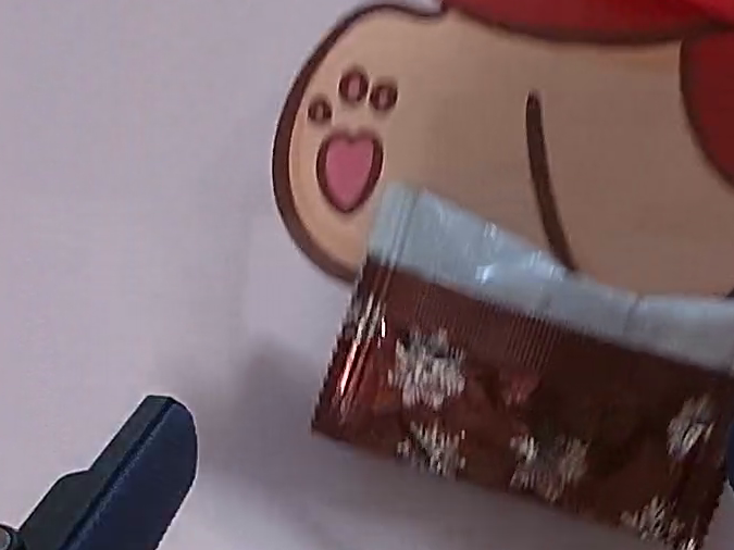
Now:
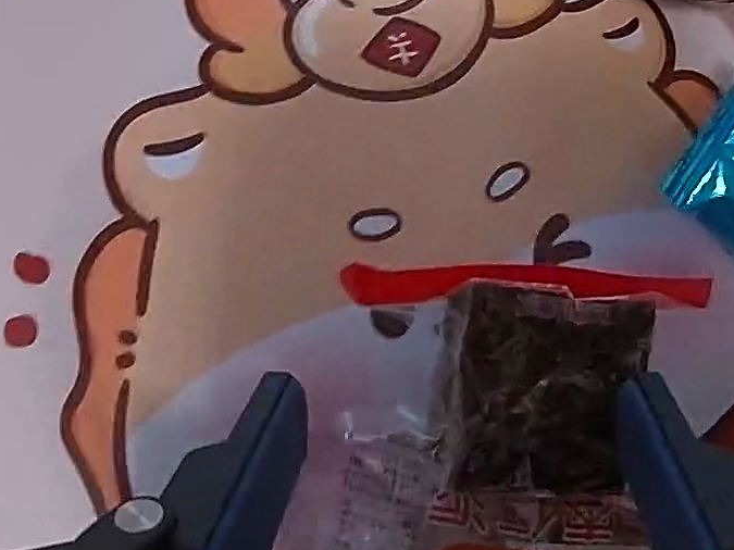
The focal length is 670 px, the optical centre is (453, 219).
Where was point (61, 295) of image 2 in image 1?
out of view
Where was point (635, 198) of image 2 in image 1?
out of view
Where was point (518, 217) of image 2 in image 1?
out of view
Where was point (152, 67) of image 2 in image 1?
out of view
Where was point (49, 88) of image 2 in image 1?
out of view
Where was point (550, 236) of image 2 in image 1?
out of view
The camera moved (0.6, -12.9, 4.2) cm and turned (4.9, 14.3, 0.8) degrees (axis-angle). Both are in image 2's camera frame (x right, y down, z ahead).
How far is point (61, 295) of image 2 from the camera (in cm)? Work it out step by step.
Same point in image 1: out of view, so can't triangulate
Estimated depth ≈ 12.6 cm
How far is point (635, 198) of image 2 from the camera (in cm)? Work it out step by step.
Same point in image 1: out of view, so can't triangulate
Estimated depth ≈ 15.6 cm
